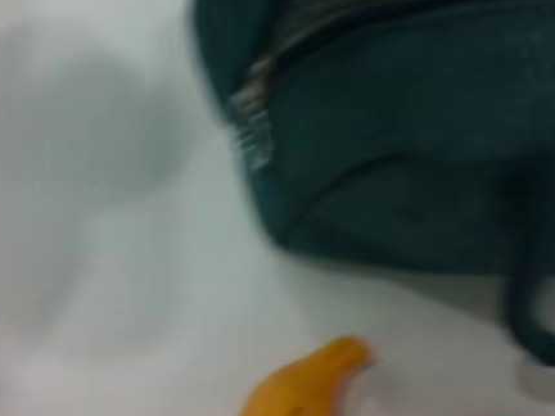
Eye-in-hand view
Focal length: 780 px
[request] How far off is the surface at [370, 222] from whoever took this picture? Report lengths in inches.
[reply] Estimated at 12.7 inches.
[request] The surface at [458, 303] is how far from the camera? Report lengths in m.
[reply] Close to 0.374 metres.
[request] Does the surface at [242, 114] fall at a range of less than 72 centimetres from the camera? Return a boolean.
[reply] True
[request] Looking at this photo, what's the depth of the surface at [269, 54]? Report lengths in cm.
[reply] 28.6 centimetres from the camera.
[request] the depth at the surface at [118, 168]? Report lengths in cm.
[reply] It's 43.1 centimetres away.
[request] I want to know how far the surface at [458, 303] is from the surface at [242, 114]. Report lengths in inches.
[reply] Estimated: 5.6 inches.
